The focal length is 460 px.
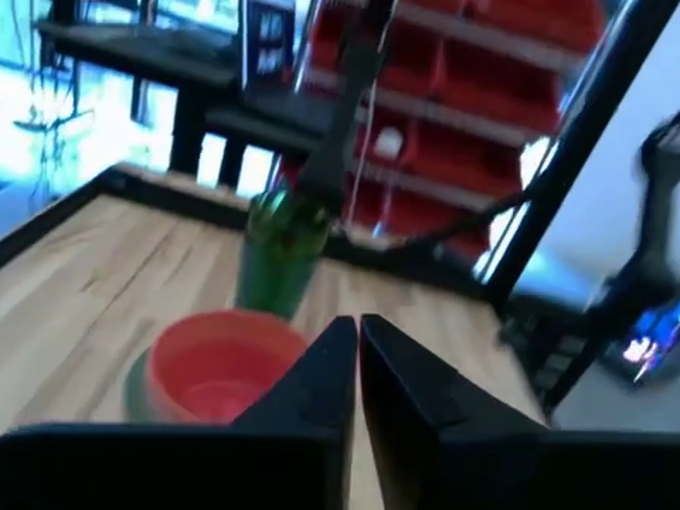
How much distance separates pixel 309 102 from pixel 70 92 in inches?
106.50

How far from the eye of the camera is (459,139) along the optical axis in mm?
2365

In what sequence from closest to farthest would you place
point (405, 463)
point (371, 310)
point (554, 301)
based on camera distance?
point (405, 463) → point (371, 310) → point (554, 301)

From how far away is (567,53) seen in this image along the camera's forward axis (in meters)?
2.102

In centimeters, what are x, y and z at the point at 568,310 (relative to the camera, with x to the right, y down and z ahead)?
(44.1, 10.9, 92.0)

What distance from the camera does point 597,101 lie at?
738 millimetres

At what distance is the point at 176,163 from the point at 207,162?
7.6cm

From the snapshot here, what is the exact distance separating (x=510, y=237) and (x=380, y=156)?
58.30 inches

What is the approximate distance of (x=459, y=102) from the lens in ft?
7.075

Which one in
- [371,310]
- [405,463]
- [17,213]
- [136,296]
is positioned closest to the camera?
[405,463]

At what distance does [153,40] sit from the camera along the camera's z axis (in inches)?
45.88

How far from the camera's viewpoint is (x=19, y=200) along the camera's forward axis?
2208 millimetres

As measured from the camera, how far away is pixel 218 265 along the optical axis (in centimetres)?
69.4

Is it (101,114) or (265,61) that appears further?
(101,114)

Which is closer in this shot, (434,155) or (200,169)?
(200,169)

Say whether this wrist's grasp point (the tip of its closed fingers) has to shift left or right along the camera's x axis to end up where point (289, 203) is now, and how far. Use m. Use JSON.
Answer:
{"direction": "left", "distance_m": 0.059}

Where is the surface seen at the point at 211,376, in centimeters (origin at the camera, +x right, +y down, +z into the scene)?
(-12.2, 11.5, 42.5)

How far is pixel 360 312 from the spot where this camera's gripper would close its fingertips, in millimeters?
602

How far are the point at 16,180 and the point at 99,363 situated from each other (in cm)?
247.5

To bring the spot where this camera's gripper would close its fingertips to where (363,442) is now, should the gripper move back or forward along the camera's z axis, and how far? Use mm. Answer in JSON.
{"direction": "forward", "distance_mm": 372}

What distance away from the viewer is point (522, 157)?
2.336 metres

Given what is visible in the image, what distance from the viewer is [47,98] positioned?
3.084m

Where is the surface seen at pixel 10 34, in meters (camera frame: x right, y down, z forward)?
(-2.208, -1.478, 2.899)

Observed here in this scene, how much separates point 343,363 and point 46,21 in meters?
1.287

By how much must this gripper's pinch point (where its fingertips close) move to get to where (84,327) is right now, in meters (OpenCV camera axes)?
(-0.287, 0.061, 0.378)

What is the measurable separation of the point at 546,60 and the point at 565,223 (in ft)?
4.035

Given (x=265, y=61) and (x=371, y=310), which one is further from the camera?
(x=265, y=61)
